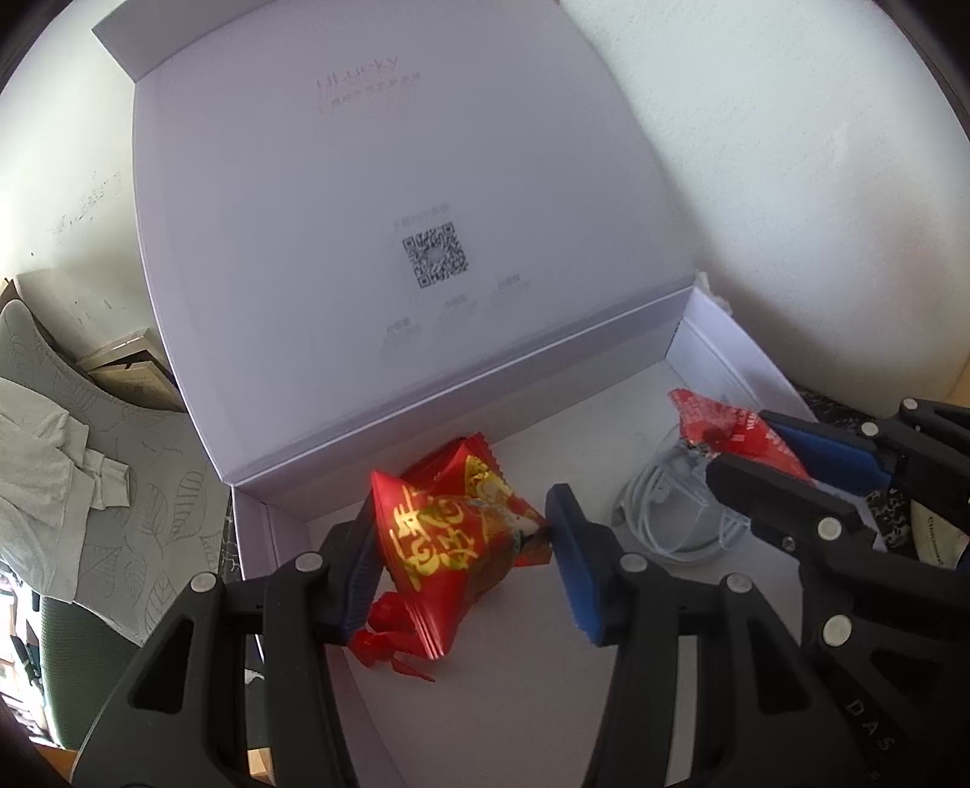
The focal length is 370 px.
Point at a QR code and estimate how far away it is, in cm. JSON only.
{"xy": [437, 254], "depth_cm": 12.1}
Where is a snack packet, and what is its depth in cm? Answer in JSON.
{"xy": [461, 527], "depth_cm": 8.4}
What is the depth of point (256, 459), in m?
0.121
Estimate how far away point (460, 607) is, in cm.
7.8
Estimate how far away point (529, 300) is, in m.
0.130
